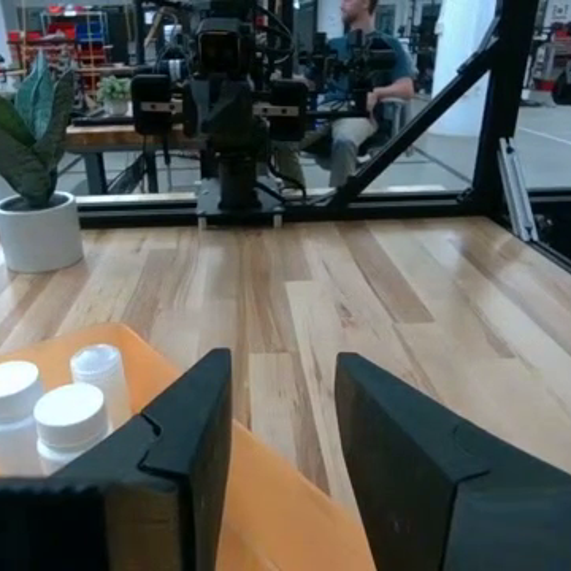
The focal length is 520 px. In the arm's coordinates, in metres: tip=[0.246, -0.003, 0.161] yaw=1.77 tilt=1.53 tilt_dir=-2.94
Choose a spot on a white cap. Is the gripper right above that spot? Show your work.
White cap: at (8, 389)
Going straight down, the gripper lands: below the image
Error right in the image ≈ -0.136 m
Error up in the image ≈ 0.133 m
Image right, in the arm's axes = (cos(yaw), sin(yaw)) = (cos(1.77), sin(1.77)) = (-0.198, 0.980)
Image up, in the arm's axes = (-sin(yaw), cos(yaw)) = (-0.980, -0.198)
Move = error right × image right + error up × image up = -0.136 × (-0.198, 0.980) + 0.133 × (-0.980, -0.198) = (-0.103, -0.160) m
Goal = tip + move = (0.246, -0.003) + (-0.103, -0.160) = (0.143, -0.163) m
Length of the move = √((-0.103)² + (-0.160)²) = 0.190 m
Lined up (within 0.02 m)? 0.190 ≥ 0.02, so no
